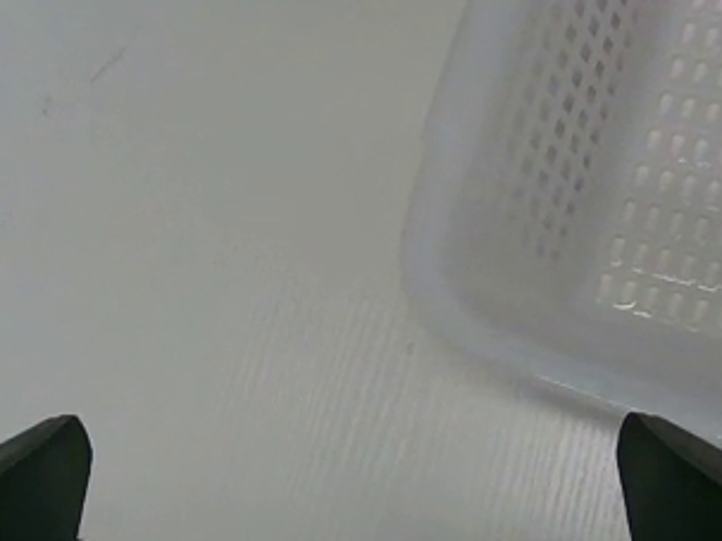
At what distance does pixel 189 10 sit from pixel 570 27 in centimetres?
22.2

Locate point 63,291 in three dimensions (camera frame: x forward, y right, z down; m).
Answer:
(0.466, -0.150, 0.011)

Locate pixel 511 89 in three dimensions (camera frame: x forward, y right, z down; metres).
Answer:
(0.314, 0.050, -0.060)

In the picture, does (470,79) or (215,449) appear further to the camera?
(215,449)

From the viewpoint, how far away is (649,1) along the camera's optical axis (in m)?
0.385

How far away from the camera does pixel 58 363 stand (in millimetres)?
456

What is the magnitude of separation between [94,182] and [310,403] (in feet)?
0.553

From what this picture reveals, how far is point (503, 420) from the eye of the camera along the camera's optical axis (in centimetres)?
37.8

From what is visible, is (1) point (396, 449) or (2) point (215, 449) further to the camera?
(2) point (215, 449)

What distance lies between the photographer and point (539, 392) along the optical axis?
37.7 centimetres

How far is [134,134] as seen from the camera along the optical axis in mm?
475

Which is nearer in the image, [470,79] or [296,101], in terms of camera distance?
[470,79]

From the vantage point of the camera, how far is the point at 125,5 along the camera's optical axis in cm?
49.8

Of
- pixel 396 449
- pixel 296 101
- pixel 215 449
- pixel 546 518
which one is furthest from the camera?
pixel 296 101

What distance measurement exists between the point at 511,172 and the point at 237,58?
194mm

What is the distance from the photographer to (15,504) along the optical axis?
11.8cm

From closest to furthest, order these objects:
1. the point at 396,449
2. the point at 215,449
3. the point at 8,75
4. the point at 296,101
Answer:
the point at 396,449 < the point at 215,449 < the point at 296,101 < the point at 8,75

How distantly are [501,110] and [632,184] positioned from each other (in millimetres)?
97

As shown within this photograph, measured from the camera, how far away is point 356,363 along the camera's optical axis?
405 millimetres

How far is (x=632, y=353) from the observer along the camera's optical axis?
0.367m

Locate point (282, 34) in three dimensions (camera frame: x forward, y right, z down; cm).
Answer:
(46.0, -3.8, -11.4)

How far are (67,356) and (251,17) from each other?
0.190m

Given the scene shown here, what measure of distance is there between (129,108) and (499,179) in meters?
0.236
